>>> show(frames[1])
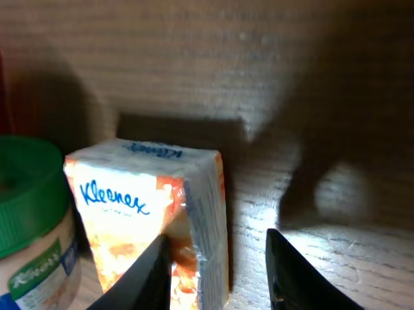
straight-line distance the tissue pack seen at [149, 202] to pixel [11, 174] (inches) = 2.6
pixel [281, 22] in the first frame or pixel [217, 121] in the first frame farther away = pixel [217, 121] in the first frame
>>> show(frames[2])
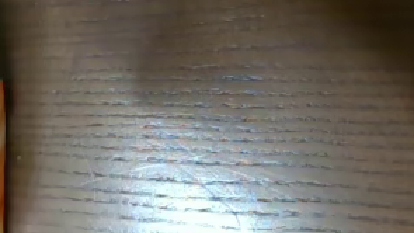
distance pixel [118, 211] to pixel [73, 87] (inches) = 1.8
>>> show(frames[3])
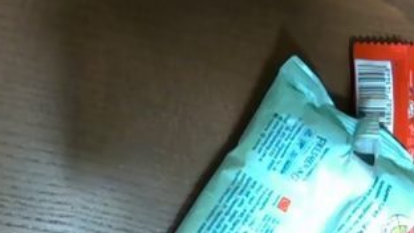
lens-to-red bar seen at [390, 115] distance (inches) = 7.0
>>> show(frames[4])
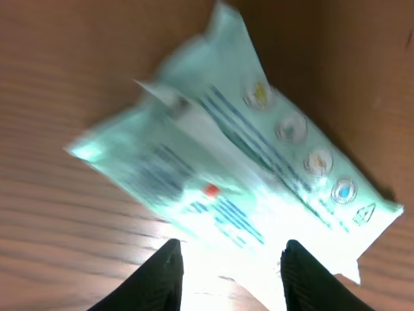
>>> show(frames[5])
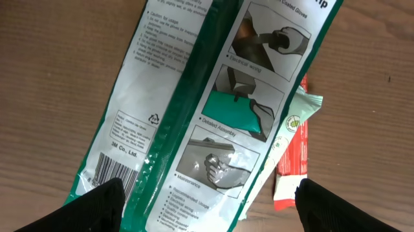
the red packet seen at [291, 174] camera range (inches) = 7.2
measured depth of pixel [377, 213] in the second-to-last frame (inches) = 4.7
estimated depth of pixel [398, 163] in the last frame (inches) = 7.9
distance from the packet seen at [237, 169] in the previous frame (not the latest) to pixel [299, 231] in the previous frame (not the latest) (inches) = 1.6
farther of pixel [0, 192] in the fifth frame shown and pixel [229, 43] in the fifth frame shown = pixel [0, 192] in the fifth frame shown
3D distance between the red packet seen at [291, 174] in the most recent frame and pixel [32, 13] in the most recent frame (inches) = 9.8
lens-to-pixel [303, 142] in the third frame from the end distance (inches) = 6.4
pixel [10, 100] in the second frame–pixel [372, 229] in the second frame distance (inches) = 4.9
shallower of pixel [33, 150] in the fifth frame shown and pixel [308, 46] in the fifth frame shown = pixel [308, 46] in the fifth frame shown
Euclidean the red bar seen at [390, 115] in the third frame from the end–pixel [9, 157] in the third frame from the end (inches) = 6.1
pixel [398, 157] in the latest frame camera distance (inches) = 7.9
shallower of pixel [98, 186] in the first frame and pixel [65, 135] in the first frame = pixel [98, 186] in the first frame
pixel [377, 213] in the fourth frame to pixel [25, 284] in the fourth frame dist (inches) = 6.7
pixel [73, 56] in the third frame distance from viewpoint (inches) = 6.6
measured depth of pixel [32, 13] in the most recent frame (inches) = 6.4
